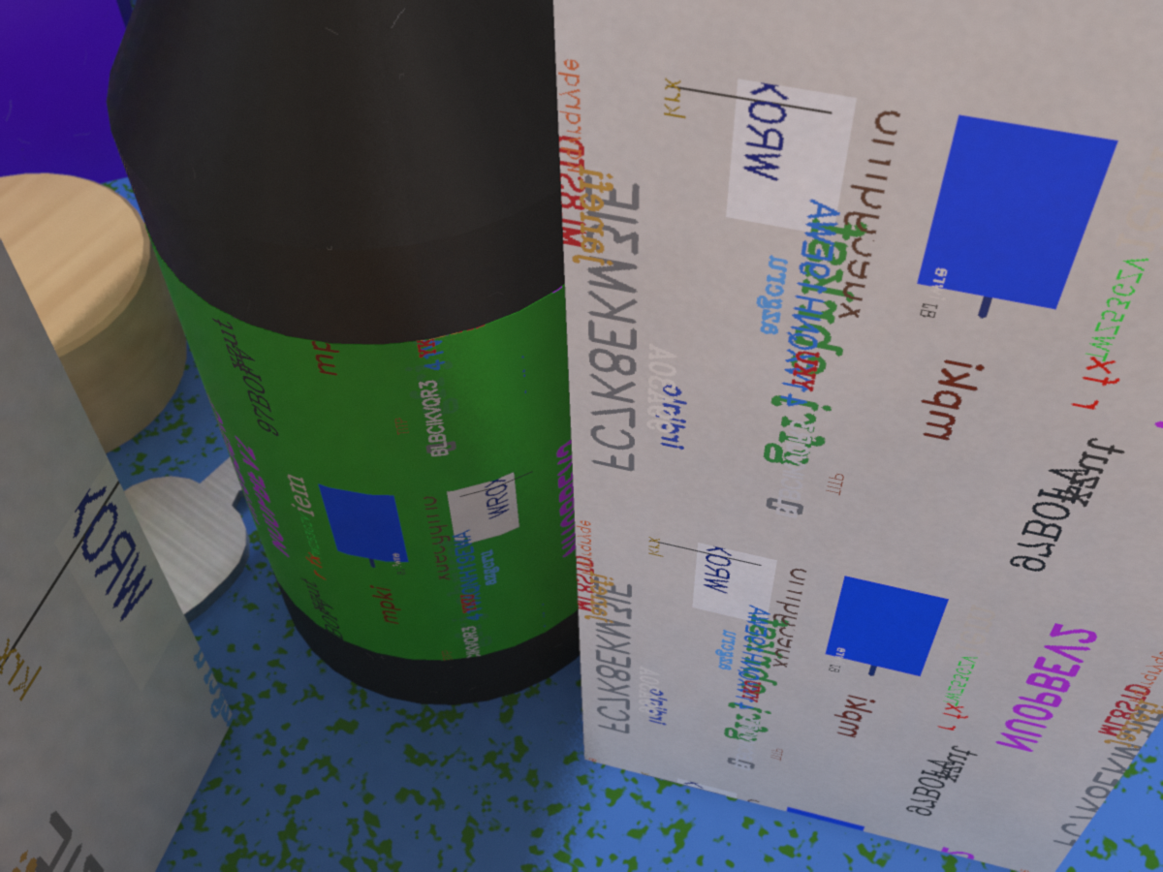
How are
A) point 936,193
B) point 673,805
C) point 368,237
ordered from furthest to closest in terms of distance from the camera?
point 673,805 → point 368,237 → point 936,193

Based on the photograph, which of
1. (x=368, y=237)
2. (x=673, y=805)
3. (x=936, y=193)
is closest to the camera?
(x=936, y=193)

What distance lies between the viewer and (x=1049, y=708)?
6.44 inches

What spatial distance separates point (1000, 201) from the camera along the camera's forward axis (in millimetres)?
108

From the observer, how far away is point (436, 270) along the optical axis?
143 millimetres

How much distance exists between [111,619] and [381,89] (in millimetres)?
79

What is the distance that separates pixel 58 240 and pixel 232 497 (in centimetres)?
5.5

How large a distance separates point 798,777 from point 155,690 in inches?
3.54

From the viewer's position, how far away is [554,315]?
0.158 m

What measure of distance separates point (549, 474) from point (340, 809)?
67 mm

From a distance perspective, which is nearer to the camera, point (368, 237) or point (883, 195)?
point (883, 195)

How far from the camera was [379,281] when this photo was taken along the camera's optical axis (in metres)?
0.143

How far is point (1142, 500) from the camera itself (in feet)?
0.428

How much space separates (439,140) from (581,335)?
0.024 m

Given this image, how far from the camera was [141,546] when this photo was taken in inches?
6.94

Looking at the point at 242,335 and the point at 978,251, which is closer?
the point at 978,251

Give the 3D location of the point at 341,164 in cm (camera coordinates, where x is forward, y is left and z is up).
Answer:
(13.6, 2.4, 2.7)

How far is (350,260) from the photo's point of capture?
0.141 metres

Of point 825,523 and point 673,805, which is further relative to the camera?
point 673,805

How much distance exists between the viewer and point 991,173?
10.6 centimetres

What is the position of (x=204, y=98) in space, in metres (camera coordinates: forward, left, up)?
(0.138, 0.037, 0.034)

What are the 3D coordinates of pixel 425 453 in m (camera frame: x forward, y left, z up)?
(0.167, 0.019, -0.002)

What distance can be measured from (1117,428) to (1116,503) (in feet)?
0.036
